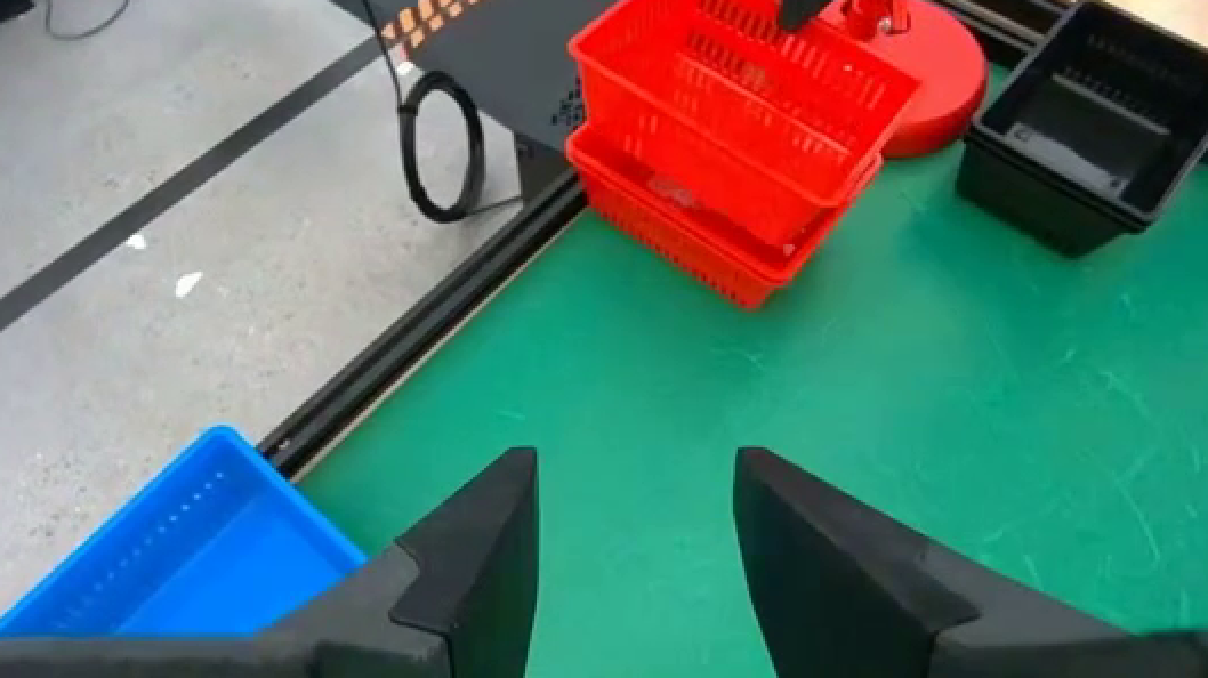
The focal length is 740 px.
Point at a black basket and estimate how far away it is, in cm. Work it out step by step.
Location: (1094, 131)
Edge pixels: (1026, 229), (1161, 30)
Apparent size = √((1161 - 1026)² + (229 - 30)²) = 240 px
Actual size ≈ 15.4 cm
Distance = focal length × actual size / apparent size = 740 × 15.4 / 240 = 47.5 cm
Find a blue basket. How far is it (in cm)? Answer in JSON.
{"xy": [215, 551], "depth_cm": 38.0}
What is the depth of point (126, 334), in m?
1.419
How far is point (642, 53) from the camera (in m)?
0.449
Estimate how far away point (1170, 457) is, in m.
0.400
